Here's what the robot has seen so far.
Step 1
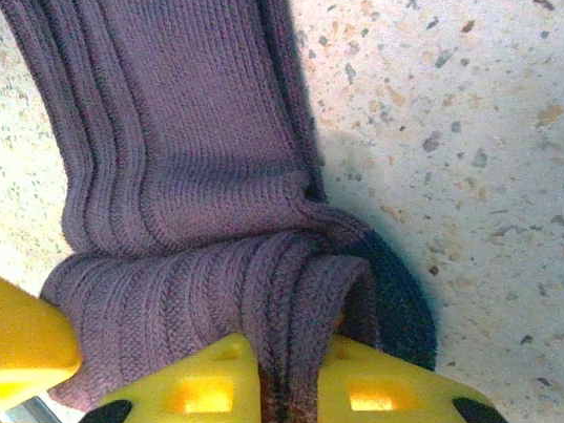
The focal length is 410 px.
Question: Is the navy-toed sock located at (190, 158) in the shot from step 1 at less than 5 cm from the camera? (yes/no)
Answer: no

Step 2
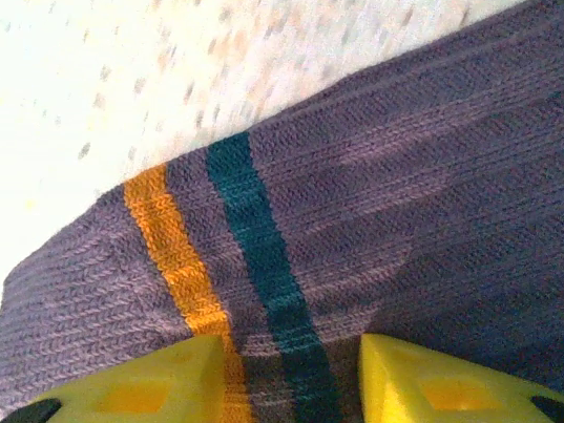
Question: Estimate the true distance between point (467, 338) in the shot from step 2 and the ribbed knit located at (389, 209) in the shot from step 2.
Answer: 3.2 cm

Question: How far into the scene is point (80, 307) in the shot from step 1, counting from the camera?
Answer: 11.0 cm

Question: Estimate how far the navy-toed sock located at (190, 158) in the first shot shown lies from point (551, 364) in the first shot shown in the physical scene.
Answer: 9.6 cm

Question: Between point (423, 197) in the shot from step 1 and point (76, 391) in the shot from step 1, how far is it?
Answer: 10.2 cm

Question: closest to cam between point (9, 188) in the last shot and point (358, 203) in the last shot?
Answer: point (358, 203) in the last shot

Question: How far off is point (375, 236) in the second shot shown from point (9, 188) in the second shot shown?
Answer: 10.7 cm

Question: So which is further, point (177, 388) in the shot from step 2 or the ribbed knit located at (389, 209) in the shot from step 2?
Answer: the ribbed knit located at (389, 209) in the shot from step 2

